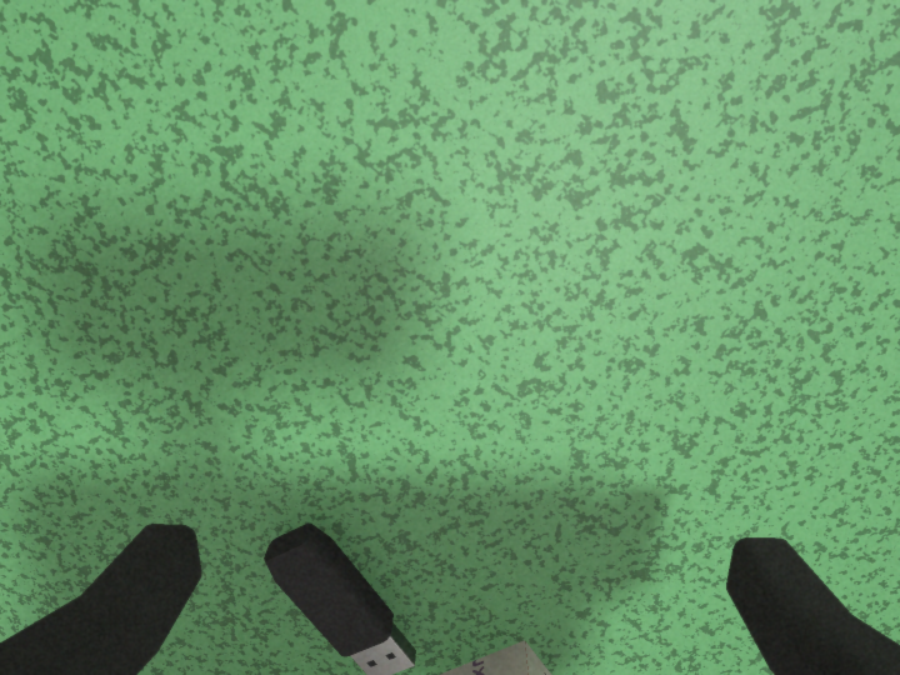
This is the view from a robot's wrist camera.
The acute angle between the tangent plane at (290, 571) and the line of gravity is 83°.
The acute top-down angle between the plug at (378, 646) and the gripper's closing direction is 60°.
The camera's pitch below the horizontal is 65°.
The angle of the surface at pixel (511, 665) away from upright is 0°.
